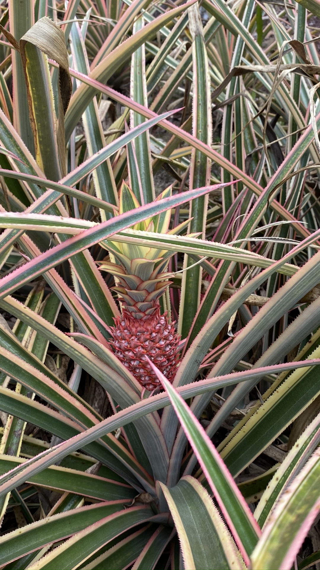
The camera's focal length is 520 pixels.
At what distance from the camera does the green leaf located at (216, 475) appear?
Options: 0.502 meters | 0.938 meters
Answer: 0.502 meters
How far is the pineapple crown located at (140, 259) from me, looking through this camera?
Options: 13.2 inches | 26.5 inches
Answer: 26.5 inches
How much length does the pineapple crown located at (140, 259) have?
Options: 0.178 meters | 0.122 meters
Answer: 0.178 meters
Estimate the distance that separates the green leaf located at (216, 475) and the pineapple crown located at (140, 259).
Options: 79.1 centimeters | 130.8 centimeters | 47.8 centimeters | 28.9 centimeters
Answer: 28.9 centimeters
